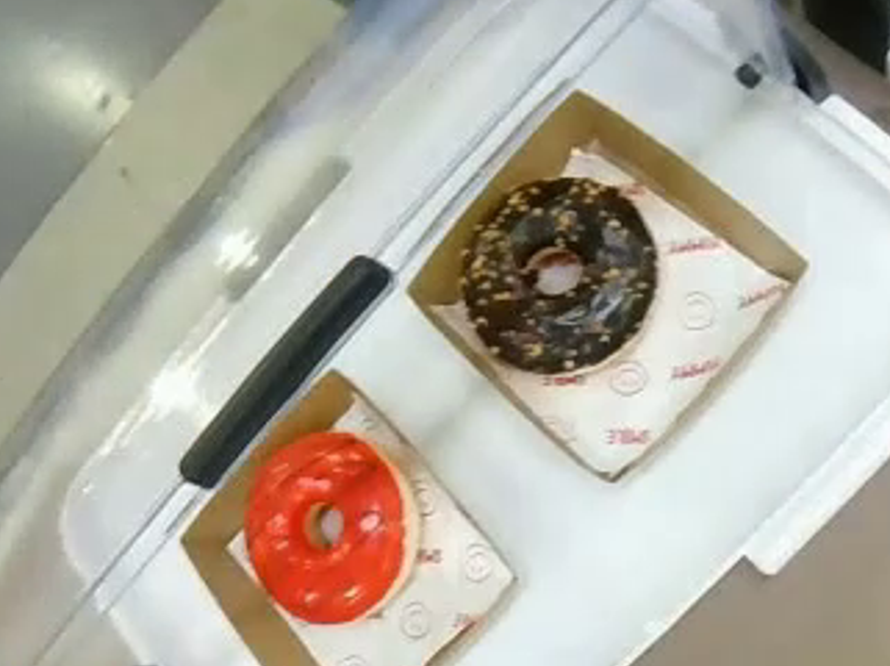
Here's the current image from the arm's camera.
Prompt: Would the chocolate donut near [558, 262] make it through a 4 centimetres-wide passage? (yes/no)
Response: no

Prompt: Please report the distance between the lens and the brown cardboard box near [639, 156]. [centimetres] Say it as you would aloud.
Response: forty-six centimetres

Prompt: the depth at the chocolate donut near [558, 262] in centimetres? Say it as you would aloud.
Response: forty-five centimetres

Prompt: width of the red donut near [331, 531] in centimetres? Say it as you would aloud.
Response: nine centimetres

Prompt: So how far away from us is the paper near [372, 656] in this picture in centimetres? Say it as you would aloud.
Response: forty-nine centimetres

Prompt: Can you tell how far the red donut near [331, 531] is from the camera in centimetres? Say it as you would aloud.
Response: forty-nine centimetres

